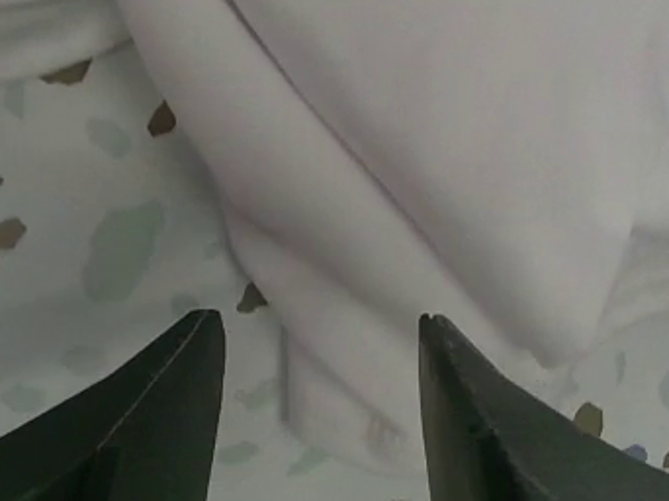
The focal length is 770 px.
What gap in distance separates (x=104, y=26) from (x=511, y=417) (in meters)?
0.125

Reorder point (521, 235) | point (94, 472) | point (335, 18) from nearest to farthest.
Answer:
point (94, 472), point (335, 18), point (521, 235)

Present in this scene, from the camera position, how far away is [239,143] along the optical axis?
0.540ft

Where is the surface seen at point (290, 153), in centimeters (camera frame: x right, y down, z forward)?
(-0.9, -2.1, 16.5)

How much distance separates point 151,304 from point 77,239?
0.025m

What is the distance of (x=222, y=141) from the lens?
0.542ft

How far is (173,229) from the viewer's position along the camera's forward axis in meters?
0.189

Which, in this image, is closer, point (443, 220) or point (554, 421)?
point (554, 421)

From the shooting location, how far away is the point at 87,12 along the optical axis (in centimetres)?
16.5

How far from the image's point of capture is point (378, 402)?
219 millimetres

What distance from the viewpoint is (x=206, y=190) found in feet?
0.622

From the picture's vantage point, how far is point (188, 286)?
7.71 inches

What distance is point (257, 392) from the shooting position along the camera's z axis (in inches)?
8.43

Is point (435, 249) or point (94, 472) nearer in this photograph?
point (94, 472)

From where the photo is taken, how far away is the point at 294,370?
0.707 ft

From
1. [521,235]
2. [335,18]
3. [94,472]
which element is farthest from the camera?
[521,235]

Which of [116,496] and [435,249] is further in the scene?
[435,249]

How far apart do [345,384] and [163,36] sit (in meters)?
0.108

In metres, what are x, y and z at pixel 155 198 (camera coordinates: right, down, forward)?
(-0.043, -0.013, 0.185)

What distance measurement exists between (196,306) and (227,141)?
52mm

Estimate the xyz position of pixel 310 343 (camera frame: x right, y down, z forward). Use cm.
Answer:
(-0.6, 2.4, 20.5)

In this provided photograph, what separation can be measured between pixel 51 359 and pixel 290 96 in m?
0.087
